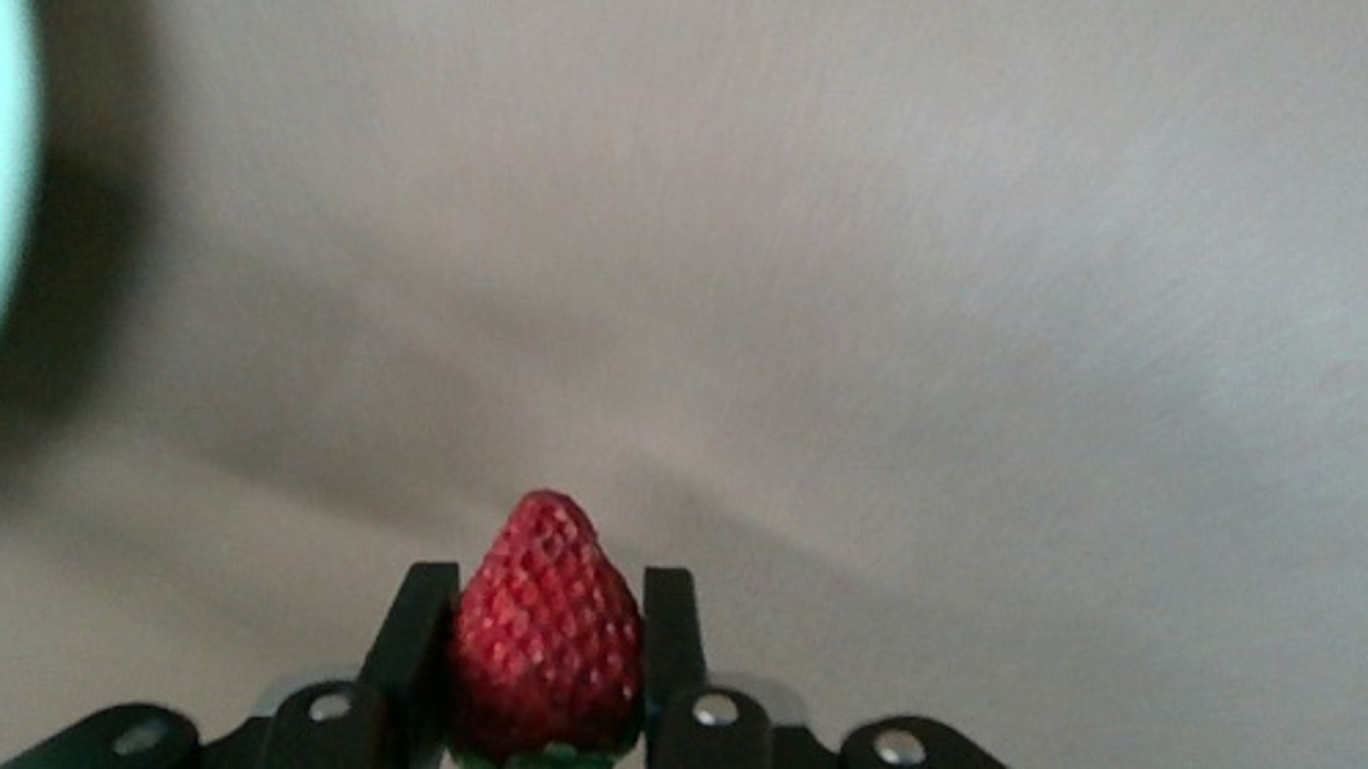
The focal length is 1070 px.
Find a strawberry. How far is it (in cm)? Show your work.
Location: (542, 624)
Endpoints: (449, 638), (644, 645)
Size in pixels = √((644 − 449)² + (645 − 638)²) = 195 px
Real size ≈ 2.6 cm
Depth = focal length × real size ÷ size in pixels = 1070 × 2.6 ÷ 195 = 14.3 cm
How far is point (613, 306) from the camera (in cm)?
19.3
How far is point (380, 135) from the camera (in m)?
0.185
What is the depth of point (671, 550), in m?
0.203
